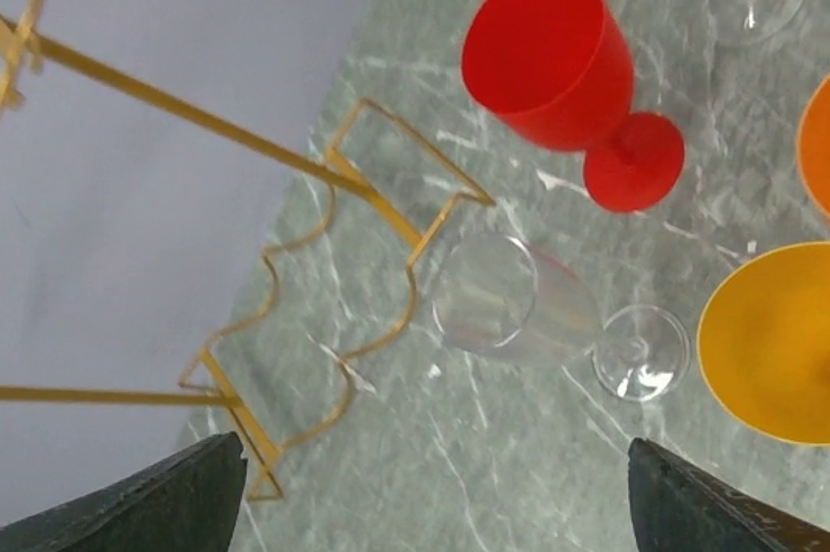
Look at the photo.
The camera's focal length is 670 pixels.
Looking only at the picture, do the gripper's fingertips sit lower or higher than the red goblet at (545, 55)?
Lower
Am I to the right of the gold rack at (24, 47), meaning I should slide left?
Yes
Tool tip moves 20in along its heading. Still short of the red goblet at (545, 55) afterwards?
No
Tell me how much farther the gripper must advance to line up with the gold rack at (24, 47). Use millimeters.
225mm
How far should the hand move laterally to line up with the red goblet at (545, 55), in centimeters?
Right 5.4cm
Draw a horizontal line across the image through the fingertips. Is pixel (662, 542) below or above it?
Below
